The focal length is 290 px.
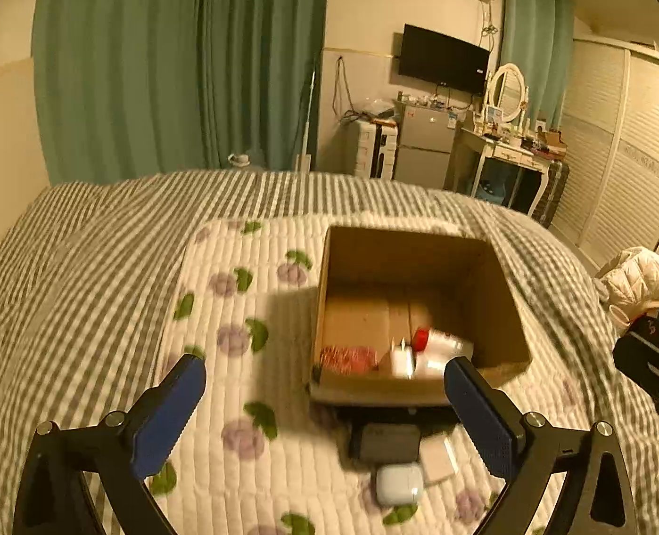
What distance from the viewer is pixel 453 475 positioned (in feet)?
0.765

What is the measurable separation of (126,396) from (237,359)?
0.137m

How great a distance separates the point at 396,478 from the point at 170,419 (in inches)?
9.87

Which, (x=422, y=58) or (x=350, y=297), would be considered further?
(x=422, y=58)

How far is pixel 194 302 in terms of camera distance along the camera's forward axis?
1.160 feet

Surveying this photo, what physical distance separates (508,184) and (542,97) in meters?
0.926

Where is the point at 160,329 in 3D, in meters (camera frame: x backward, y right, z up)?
(-0.306, -0.206, -0.075)

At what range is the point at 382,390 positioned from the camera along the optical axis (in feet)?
0.788

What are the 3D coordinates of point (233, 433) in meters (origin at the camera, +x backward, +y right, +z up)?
(-0.239, -0.093, -0.162)

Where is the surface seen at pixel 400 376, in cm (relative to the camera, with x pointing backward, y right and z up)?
(-22.2, 5.9, -9.0)

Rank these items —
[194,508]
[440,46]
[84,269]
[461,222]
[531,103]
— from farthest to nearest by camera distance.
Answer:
[531,103] > [440,46] > [461,222] > [84,269] > [194,508]

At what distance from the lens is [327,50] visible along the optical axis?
168.1cm

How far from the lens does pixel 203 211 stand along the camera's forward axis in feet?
1.637

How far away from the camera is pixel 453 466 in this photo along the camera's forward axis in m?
0.239

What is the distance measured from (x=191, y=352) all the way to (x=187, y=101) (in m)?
1.997

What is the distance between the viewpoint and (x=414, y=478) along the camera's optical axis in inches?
8.85

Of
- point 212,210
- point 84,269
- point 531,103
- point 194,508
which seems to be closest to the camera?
point 194,508

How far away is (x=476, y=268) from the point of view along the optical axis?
368 mm

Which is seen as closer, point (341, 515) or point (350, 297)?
point (341, 515)

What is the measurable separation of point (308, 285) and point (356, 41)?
2085 mm

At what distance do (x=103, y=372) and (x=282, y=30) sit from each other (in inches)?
90.92

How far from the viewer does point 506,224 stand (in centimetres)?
58.2

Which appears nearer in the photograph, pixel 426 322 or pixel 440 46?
pixel 426 322
